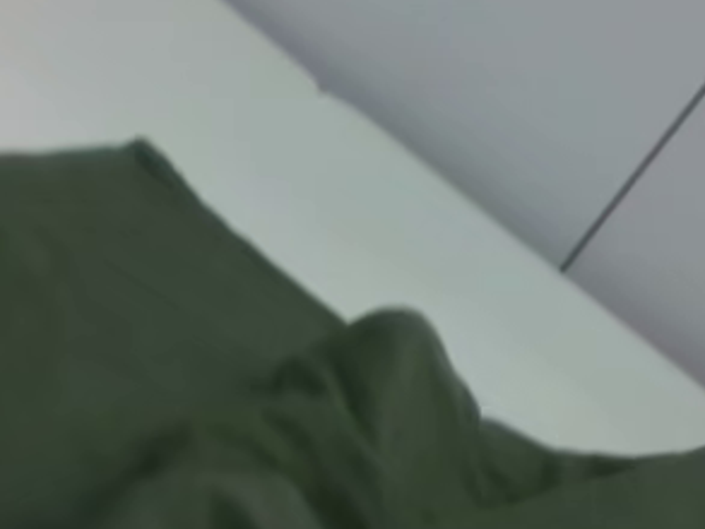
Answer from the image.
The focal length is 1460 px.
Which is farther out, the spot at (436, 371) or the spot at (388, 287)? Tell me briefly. My answer is the spot at (388, 287).
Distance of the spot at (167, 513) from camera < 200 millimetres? no
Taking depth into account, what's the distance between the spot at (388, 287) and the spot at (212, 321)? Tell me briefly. ~200 millimetres
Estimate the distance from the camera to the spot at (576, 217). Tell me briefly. Around 1036 millimetres.
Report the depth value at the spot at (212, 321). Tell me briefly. 585 millimetres from the camera.
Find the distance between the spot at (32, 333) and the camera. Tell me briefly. About 499 millimetres from the camera.
